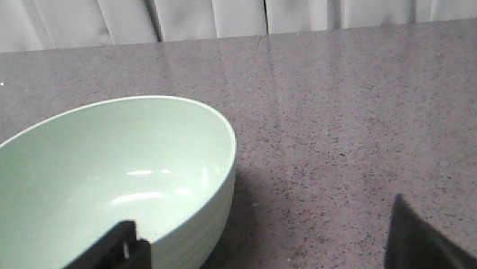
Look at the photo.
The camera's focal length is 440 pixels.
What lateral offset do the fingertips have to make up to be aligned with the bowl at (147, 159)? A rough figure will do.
0.11 m to the left
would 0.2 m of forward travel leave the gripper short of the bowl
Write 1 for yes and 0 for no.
1
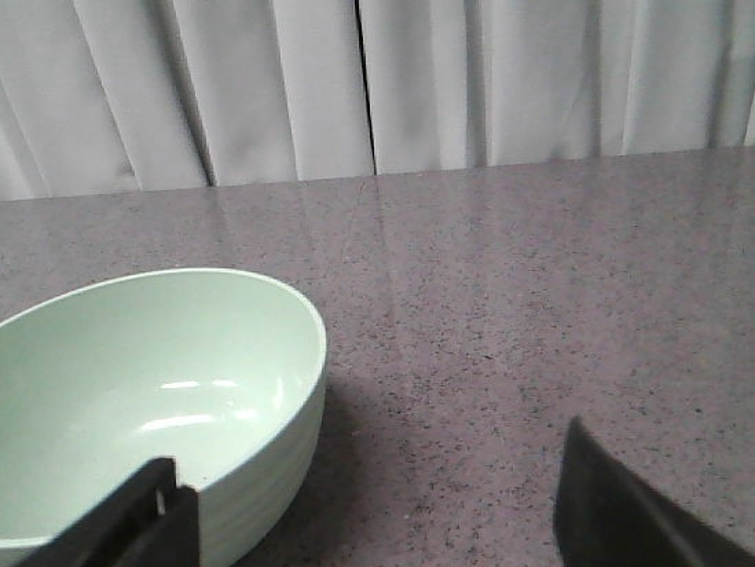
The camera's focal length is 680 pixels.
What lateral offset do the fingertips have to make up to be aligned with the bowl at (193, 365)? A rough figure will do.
0.11 m to the left
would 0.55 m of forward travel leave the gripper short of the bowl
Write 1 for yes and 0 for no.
0
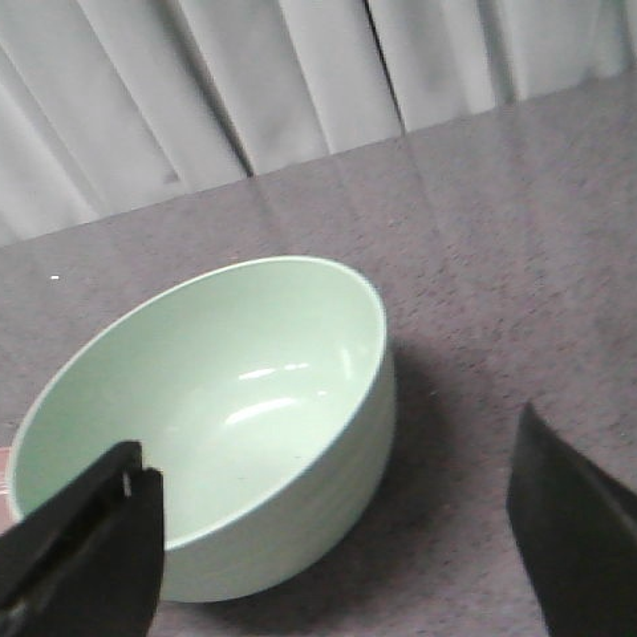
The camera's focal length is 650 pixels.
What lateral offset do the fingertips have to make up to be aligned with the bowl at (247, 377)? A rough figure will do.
0.05 m to the left
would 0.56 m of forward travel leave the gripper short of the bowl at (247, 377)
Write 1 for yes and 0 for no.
0
